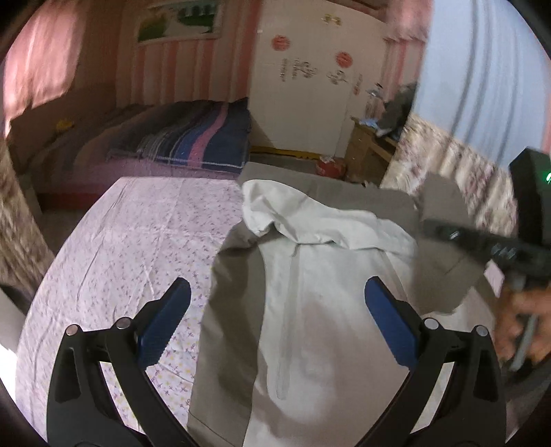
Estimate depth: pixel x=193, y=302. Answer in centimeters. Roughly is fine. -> I'd say 23 centimeters.
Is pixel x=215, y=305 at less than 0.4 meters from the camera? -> yep
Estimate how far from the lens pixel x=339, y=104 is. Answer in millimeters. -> It's about 2224 millimeters away.
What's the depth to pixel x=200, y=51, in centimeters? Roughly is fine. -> The depth is 206 centimeters.
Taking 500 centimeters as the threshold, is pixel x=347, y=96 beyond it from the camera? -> nope
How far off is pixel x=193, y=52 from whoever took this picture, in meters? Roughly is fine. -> Close to 2.05 meters.
